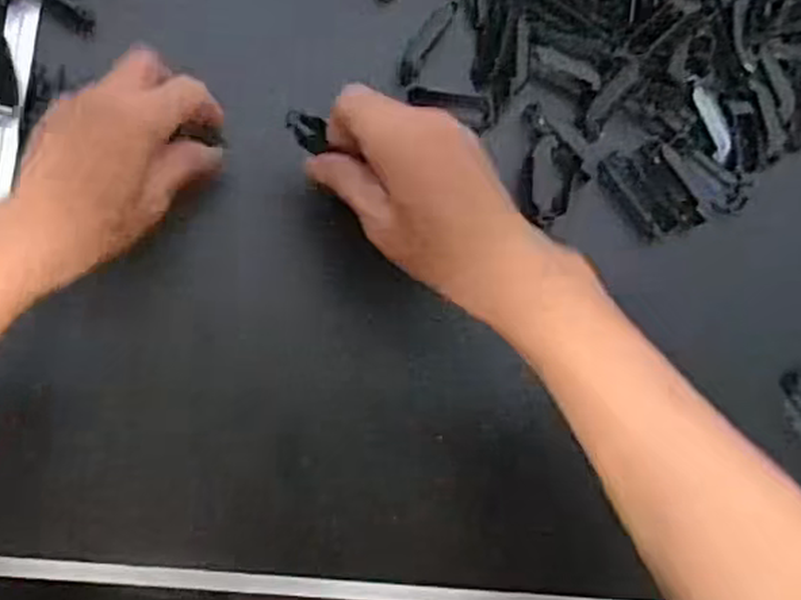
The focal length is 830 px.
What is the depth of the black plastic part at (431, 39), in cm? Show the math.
Edges: (452, 0), (401, 86)
Physical size ≈ 5.9 cm
Size in the image = √((452 − 401)² + (86 − 0)²) = 100 px
Distance from the camera = focal length × physical size / size in the image = 830 × 5.9 / 100 = 49.0 cm
